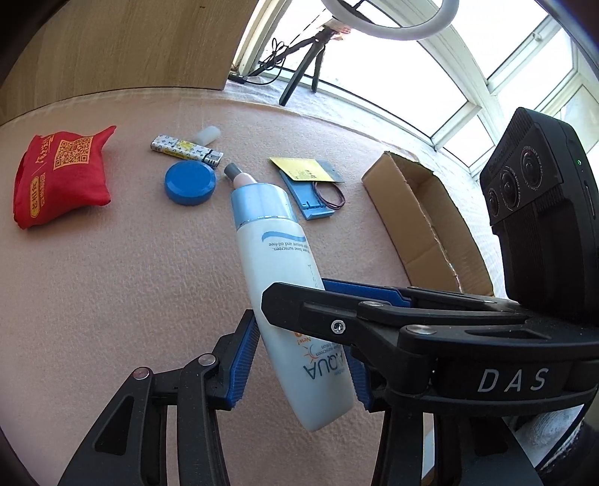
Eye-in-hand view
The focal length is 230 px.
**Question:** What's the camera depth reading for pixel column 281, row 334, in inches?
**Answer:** 3.4

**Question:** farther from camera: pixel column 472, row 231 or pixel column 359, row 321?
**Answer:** pixel column 472, row 231

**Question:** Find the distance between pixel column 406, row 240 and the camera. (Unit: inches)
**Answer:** 12.0

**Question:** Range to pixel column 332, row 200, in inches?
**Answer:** 12.1

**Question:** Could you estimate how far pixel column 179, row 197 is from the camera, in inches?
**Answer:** 7.5

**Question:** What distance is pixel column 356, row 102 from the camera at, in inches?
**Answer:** 24.5

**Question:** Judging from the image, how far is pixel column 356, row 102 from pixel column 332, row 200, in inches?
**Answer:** 21.5

